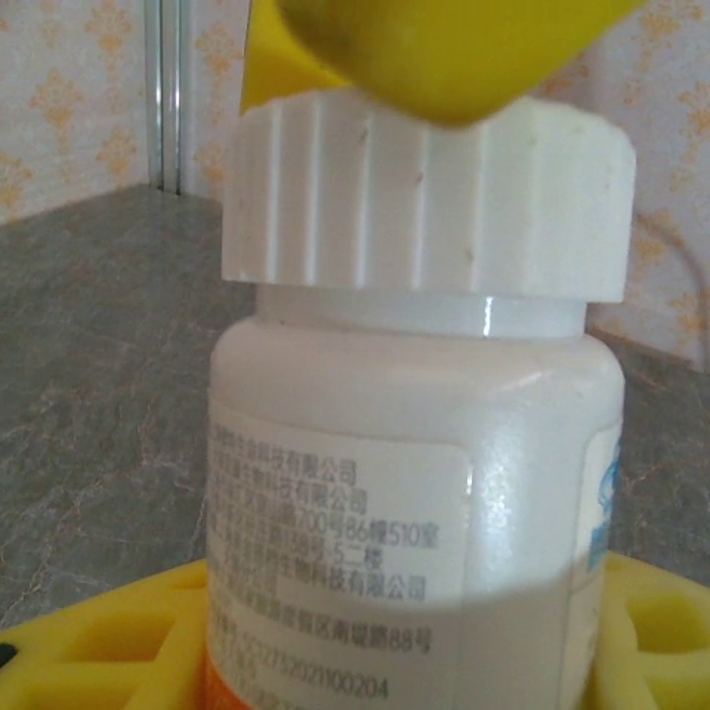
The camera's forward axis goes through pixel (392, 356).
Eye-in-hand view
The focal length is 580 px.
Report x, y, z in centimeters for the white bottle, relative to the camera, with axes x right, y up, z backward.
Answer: (0.2, -0.4, -4.9)
